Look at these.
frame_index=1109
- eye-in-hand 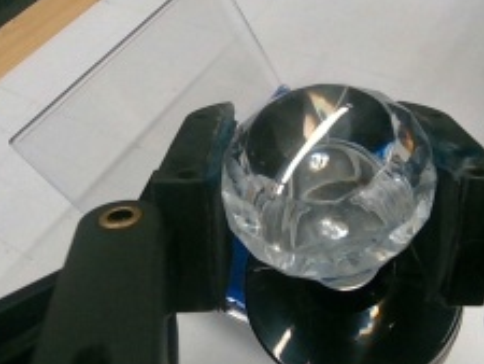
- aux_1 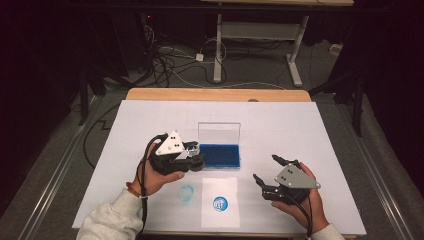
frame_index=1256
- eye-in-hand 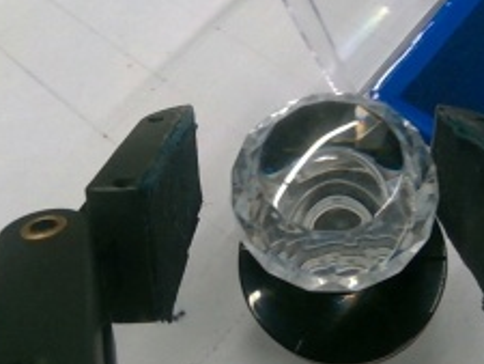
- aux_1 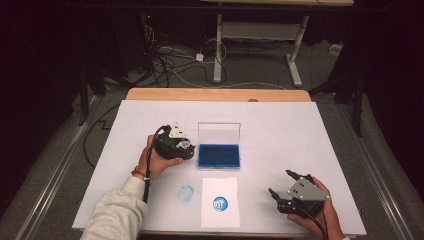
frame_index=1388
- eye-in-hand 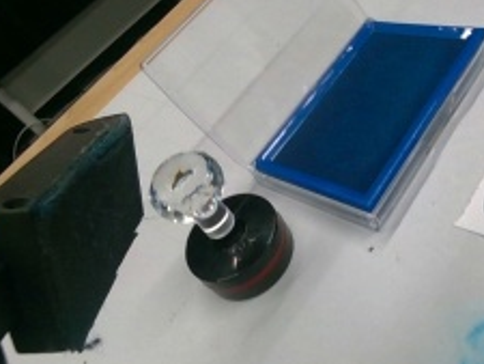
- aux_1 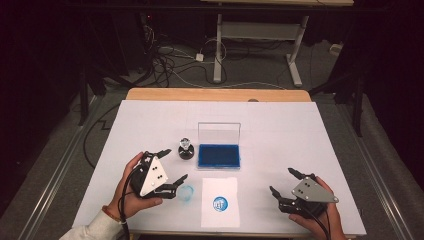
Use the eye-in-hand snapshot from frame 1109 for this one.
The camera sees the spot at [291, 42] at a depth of 34.3 centimetres.
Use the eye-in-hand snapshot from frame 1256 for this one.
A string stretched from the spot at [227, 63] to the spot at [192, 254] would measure 7.4 centimetres.
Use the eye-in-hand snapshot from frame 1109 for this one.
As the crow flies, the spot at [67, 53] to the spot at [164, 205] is 34.6 centimetres.
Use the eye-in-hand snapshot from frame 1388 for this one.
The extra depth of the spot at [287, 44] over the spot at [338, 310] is 8.1 centimetres.
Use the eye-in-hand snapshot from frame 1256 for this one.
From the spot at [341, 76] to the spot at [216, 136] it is 4.9 centimetres.
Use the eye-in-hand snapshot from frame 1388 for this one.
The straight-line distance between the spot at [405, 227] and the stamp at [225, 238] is 8.8 centimetres.
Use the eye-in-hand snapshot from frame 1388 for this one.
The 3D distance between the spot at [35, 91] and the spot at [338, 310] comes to 164.8 centimetres.
